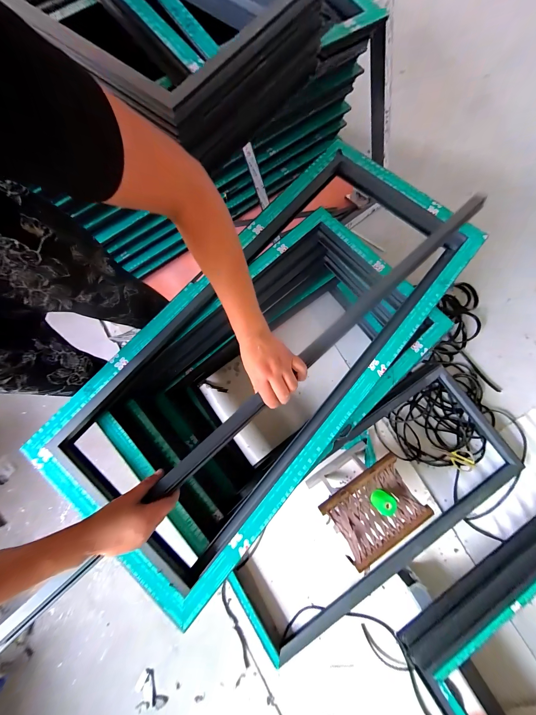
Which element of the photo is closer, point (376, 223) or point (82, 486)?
point (82, 486)

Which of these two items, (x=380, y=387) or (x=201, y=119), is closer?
(x=201, y=119)

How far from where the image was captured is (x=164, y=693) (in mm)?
906

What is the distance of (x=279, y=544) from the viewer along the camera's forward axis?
46.37 inches

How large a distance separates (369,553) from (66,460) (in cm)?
94.7

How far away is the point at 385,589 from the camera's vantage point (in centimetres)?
100.1

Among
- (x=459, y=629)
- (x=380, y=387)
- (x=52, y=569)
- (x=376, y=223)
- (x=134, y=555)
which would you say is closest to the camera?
(x=52, y=569)

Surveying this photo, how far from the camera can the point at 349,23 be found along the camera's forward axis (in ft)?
2.065

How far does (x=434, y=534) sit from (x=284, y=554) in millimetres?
671

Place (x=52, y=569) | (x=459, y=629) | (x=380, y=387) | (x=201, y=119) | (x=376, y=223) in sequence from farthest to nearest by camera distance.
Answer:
(x=376, y=223) > (x=459, y=629) > (x=380, y=387) > (x=201, y=119) > (x=52, y=569)

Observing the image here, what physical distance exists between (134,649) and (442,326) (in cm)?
164.7

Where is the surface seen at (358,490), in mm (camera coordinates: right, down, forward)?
(318, 464, 844)

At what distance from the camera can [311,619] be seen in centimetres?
98.2

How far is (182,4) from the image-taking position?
2.149ft

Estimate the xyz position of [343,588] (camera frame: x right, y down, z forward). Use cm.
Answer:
(32.2, 98.8, 103.3)

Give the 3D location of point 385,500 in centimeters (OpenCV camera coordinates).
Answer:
(39.1, 47.5, 80.3)

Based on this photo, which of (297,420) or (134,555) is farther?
(297,420)

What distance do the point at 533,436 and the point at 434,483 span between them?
0.520m

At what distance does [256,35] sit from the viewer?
430 millimetres

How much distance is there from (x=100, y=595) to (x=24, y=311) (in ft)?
3.874

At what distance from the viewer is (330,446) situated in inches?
25.85

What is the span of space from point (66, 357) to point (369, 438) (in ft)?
3.835

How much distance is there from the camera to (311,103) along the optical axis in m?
1.047
